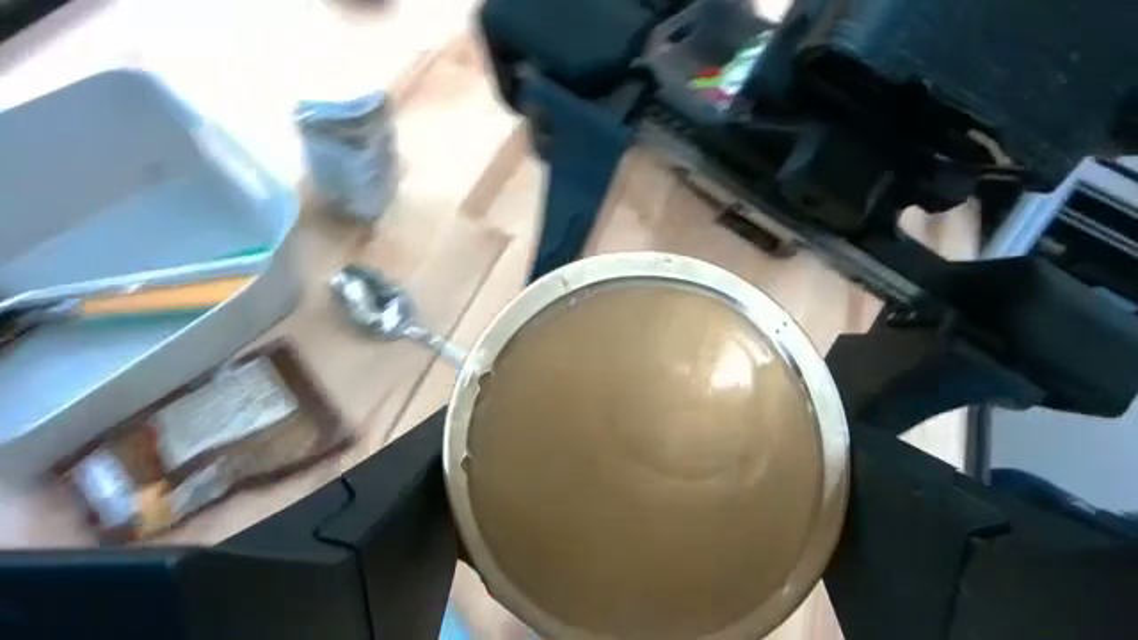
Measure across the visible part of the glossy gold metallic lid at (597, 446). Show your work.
Actual size ≈ 5.7 cm
Edges: (447, 446), (847, 446)
Size in the image = 847 - 447 = 400 px
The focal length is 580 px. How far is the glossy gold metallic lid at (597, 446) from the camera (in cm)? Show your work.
Distance = focal length · actual size / size in the image = 580 · 5.7 / 400 = 8.3 cm
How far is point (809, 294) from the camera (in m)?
0.448
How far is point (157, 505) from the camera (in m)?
0.268
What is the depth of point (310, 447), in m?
0.312
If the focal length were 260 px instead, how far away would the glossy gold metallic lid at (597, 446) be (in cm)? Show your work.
Distance = focal length · actual size / size in the image = 260 · 5.7 / 400 = 3.7 cm
